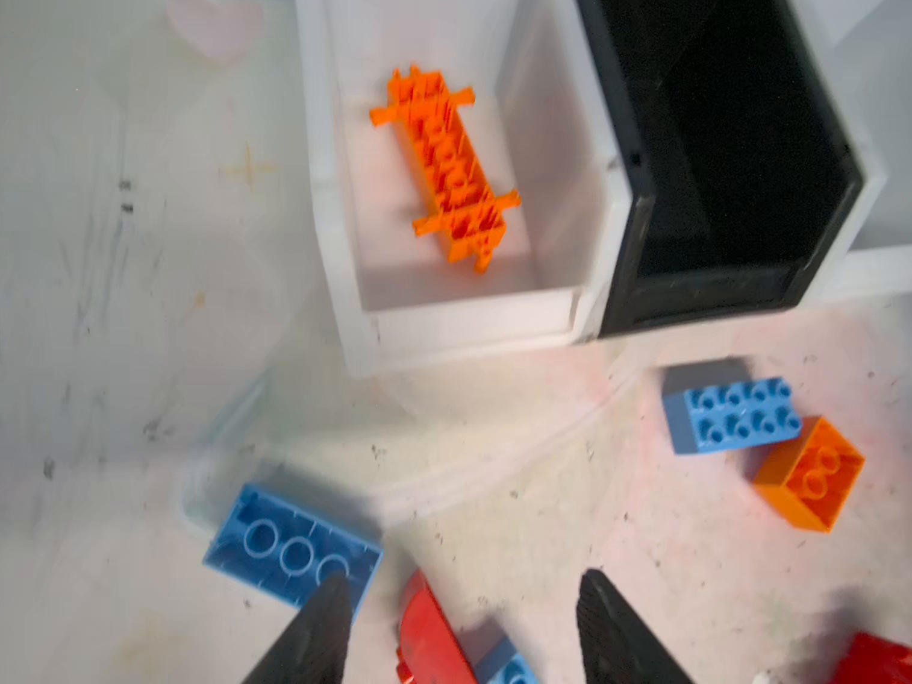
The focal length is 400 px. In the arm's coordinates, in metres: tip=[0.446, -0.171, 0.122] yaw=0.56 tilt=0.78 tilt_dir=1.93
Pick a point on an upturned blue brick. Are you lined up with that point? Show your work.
Upturned blue brick: pixel (287, 543)
Where the gripper would land if it went straight down: (423, 526)
Gap right in the picture ≈ -0.057 m
Gap up in the picture ≈ -0.003 m
Picture right, in the arm's axes = (cos(yaw), sin(yaw)) = (cos(0.56), sin(0.56)) = (0.847, 0.531)
Picture up, in the arm's axes = (-sin(yaw), cos(yaw)) = (-0.531, 0.847)
Move = gap right * picture right + gap up * picture up = -0.057 * (0.847, 0.531) + (-0.003) * (-0.531, 0.847) = (-0.047, -0.033) m
Goal = tip + move = (0.446, -0.171) + (-0.047, -0.033) = (0.399, -0.204) m
Distance to move = sqrt((-0.047)^2 + (-0.033)^2) = 0.057 m
Lined up (within 0.02 m)? 0.057 >= 0.02, so no
